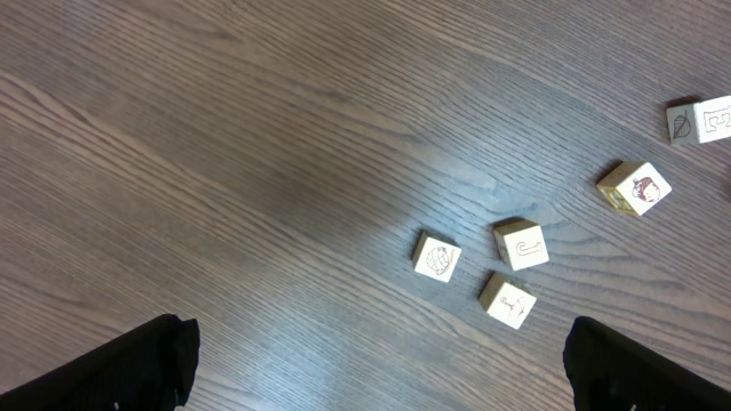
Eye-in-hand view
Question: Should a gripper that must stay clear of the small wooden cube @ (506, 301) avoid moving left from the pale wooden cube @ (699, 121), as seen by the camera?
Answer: Yes.

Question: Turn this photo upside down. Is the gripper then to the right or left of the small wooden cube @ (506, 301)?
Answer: Right.

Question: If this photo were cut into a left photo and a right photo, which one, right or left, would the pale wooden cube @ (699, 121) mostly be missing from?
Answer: Left.

